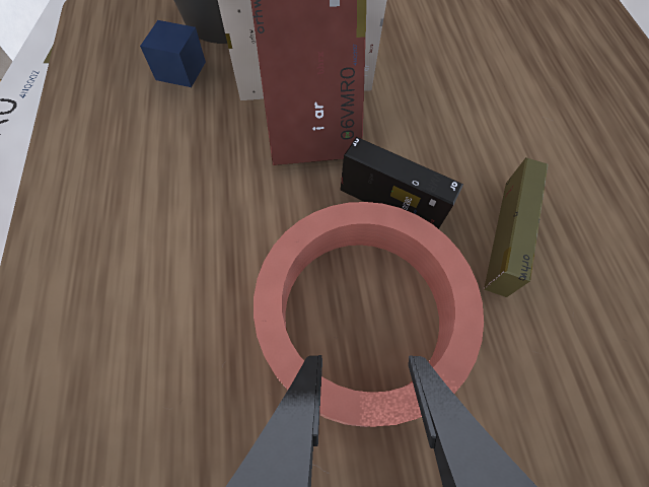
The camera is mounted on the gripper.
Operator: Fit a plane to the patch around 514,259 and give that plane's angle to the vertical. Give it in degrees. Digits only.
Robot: 88
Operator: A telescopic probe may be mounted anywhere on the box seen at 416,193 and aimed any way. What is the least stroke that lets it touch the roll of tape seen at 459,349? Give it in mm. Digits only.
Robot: 8
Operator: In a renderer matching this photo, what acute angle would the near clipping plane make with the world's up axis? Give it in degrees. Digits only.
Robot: 64
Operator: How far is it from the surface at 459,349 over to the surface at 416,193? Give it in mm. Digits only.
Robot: 75
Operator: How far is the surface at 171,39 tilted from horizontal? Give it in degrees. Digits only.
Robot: 0
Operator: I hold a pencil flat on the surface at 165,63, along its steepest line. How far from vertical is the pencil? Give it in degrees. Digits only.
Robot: 0
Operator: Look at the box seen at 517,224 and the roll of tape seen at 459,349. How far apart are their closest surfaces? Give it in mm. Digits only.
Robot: 14
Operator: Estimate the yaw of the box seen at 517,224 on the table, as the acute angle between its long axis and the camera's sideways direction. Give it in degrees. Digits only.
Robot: 69
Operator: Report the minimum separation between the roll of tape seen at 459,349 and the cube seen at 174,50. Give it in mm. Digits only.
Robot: 136
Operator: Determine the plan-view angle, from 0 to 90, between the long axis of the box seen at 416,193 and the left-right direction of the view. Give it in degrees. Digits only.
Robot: 29
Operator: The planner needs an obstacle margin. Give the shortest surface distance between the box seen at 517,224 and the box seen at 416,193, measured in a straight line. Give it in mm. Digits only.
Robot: 29
